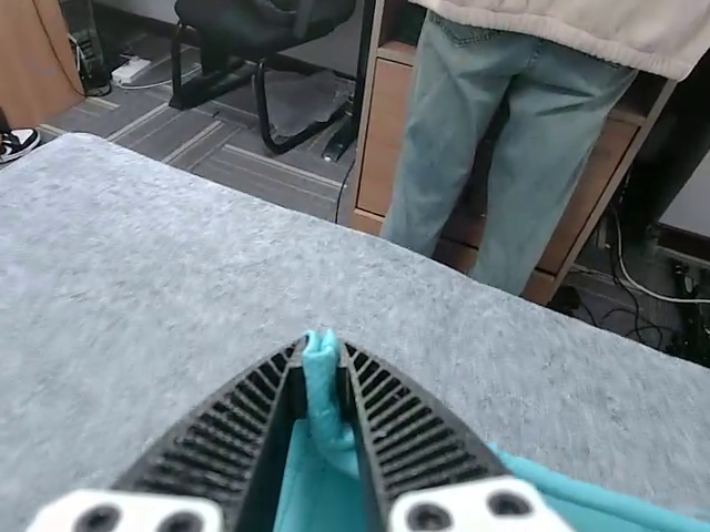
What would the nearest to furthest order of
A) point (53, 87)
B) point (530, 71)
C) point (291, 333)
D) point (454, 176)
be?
point (291, 333)
point (530, 71)
point (454, 176)
point (53, 87)

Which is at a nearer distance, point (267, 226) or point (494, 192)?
point (267, 226)

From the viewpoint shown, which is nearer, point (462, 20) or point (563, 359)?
point (563, 359)

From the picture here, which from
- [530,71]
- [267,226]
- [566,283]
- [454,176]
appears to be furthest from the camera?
[566,283]

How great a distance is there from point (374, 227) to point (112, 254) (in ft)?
2.886

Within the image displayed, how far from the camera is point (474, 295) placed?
15.25 inches

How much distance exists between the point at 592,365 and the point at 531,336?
0.044 m

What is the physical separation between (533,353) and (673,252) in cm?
133.0

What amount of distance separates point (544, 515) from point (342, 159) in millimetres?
1642

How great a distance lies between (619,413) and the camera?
1.074 ft

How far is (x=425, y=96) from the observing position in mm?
792

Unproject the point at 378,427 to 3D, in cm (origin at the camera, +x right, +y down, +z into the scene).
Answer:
(0.7, 3.2, 9.7)

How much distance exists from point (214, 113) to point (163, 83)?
0.922 ft

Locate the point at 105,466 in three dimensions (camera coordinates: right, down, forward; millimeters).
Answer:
(-127, 109, 271)

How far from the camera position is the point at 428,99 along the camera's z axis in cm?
78.5

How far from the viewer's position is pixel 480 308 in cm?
37.9

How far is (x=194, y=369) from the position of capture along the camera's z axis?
31.7cm

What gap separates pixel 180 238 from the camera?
15.55 inches

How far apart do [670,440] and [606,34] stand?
0.522 m

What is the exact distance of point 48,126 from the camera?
162.4 centimetres

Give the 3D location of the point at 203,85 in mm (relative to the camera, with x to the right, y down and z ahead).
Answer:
(-498, -628, 1810)

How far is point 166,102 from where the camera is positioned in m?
1.797

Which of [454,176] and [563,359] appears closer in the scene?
[563,359]
